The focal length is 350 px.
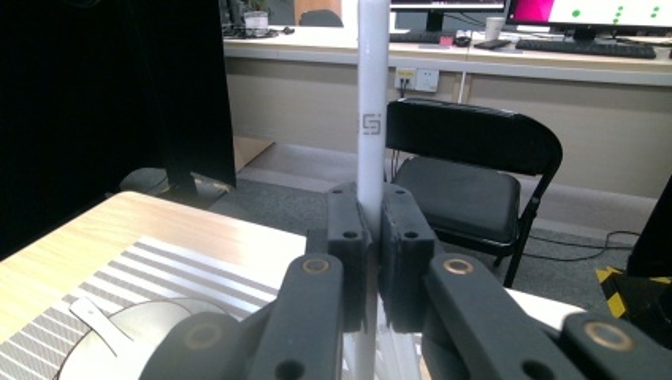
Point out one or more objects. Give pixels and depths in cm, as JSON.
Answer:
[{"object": "upright white utensil", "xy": [373, 119], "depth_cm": 8.7}]

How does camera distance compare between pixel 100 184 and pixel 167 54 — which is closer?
pixel 167 54

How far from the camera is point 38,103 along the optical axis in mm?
1256

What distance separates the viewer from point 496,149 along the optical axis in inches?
30.72

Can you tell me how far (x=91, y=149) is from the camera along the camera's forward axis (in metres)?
1.479

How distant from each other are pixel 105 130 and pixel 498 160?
159.1 centimetres

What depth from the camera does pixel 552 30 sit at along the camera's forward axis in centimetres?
152.1

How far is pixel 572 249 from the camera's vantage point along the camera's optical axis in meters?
1.444

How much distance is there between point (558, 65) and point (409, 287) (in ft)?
4.700

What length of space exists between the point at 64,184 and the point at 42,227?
0.186 m

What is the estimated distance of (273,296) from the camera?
0.446 meters

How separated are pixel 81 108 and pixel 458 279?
1.738 metres

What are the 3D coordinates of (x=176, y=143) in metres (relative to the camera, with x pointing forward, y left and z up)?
(1.633, 0.753, 0.217)

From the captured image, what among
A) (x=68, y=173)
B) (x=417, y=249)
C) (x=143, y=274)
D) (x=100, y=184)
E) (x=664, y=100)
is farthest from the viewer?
(x=100, y=184)

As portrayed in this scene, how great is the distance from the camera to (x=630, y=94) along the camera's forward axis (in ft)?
3.867

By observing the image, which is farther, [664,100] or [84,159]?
[84,159]

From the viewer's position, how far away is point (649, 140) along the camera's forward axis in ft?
4.047

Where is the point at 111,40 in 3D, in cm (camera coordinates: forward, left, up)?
(145.6, 95.2, 63.4)
